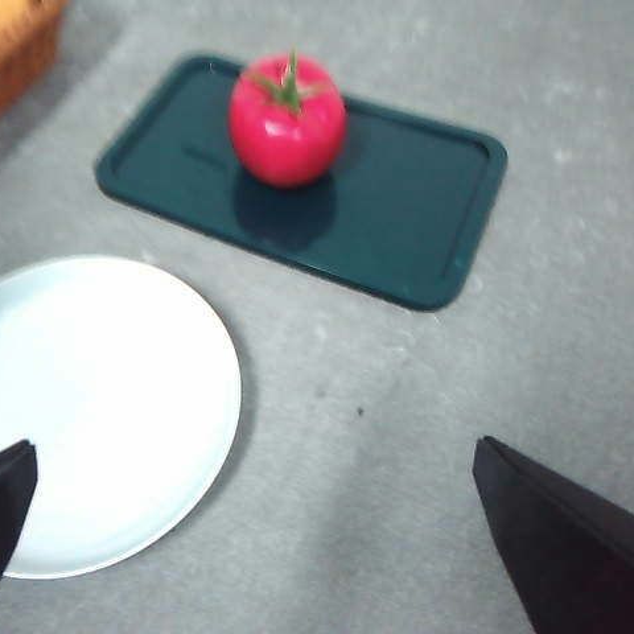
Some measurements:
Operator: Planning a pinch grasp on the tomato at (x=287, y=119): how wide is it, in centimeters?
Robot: 7.6 cm
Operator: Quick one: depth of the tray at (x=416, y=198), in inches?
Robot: 16.3 in
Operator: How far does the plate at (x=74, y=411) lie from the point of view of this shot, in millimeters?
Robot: 337 mm
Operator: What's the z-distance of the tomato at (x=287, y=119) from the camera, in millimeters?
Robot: 368 mm
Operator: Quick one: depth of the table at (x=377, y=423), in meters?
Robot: 0.334 m
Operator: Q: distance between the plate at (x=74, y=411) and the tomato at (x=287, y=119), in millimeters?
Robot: 215 mm
